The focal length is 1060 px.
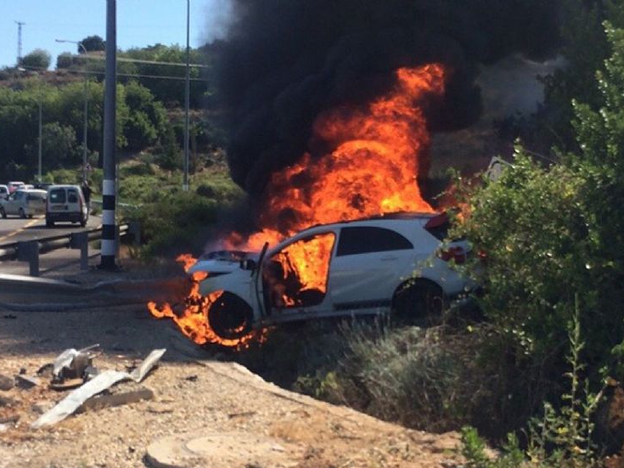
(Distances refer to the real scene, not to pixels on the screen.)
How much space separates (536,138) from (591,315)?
1238 cm

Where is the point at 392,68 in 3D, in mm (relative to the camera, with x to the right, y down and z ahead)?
(1481, -3040, 19466)

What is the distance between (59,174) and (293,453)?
74.8 m

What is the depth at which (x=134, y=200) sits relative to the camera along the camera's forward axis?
1689 inches

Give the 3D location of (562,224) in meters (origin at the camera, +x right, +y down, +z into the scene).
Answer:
(1.90, -0.07, 8.01)

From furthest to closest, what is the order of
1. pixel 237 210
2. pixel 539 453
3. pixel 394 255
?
pixel 237 210, pixel 394 255, pixel 539 453

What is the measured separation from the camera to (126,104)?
7556 cm

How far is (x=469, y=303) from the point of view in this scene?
1018cm

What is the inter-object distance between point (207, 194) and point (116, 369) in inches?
1023

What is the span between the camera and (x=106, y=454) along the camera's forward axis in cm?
687

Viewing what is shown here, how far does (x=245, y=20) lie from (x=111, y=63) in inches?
121

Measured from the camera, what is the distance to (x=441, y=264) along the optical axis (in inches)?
477

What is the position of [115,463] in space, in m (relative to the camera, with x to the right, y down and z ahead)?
(-1.24, 1.45, 6.72)

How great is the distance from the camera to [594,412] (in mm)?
7225

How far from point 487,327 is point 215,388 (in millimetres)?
2315

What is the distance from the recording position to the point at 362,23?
2068 centimetres

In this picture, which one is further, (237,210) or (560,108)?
(237,210)

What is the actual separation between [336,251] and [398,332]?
2.88m

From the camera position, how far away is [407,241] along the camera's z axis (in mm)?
12549

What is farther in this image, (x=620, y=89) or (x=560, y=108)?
(x=560, y=108)

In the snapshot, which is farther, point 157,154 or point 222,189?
point 157,154

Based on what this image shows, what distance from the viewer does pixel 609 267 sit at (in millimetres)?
7387

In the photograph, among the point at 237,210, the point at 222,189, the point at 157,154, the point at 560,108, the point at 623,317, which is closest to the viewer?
the point at 623,317
